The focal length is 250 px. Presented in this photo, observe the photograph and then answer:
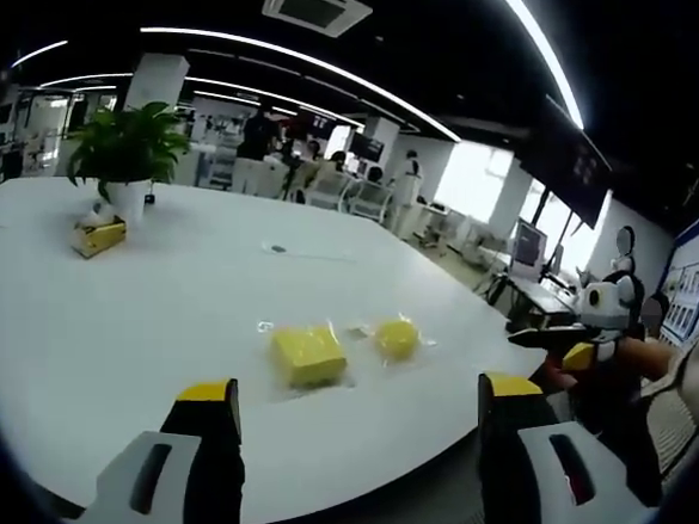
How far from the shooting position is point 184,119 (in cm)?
401.8

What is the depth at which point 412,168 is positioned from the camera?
3.68 metres

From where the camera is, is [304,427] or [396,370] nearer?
[304,427]

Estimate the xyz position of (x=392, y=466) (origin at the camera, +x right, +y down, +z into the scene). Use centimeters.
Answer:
(4.8, 24.2, 22.4)

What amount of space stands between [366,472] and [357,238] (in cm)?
89.4

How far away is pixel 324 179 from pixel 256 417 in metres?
2.80

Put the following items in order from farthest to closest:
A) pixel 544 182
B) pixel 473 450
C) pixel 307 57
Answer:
1. pixel 307 57
2. pixel 544 182
3. pixel 473 450

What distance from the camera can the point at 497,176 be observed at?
4.45 m

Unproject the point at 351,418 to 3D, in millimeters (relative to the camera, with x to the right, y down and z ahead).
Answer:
(2, 201, 282)

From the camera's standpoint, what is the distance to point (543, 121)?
0.62 meters

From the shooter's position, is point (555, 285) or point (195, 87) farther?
point (195, 87)

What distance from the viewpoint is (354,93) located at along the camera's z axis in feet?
16.49

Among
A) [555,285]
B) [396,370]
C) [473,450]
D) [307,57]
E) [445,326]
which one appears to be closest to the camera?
[473,450]

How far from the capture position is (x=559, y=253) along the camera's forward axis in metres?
1.48

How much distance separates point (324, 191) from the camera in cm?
287.0

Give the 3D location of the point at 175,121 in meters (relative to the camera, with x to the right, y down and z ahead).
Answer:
(-0.472, -0.377, 0.480)

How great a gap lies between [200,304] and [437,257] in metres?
4.35

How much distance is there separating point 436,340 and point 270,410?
0.39 metres

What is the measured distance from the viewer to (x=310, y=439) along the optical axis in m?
0.23

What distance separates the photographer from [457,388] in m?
0.38

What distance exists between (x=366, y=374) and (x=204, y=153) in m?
3.34

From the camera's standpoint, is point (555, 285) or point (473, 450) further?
point (555, 285)

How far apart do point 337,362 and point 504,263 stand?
7.409ft
